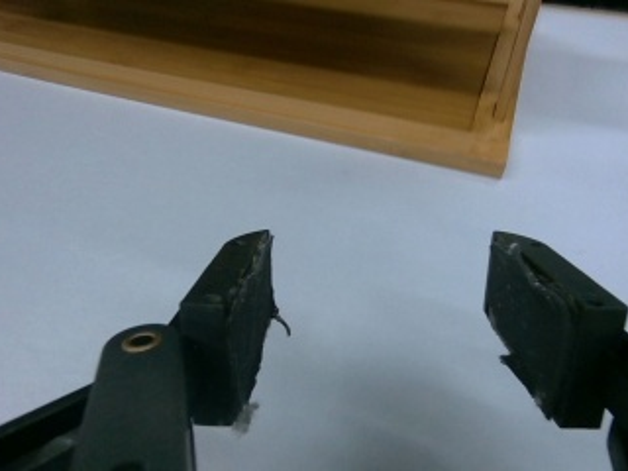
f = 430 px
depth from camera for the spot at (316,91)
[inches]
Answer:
Along the camera's viewing axis, the spot at (316,91) is 10.0 in out.
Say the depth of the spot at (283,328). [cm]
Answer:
From the viewpoint of this photo, the spot at (283,328) is 15.9 cm away.
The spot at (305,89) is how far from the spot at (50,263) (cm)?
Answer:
Straight-line distance, the spot at (50,263) to the spot at (305,89): 16.2 cm.
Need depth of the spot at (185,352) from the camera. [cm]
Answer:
The camera sees the spot at (185,352) at a depth of 6.9 cm.
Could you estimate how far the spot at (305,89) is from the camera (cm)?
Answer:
Measured from the camera, the spot at (305,89) is 25.7 cm away.
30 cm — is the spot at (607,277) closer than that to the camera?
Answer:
yes
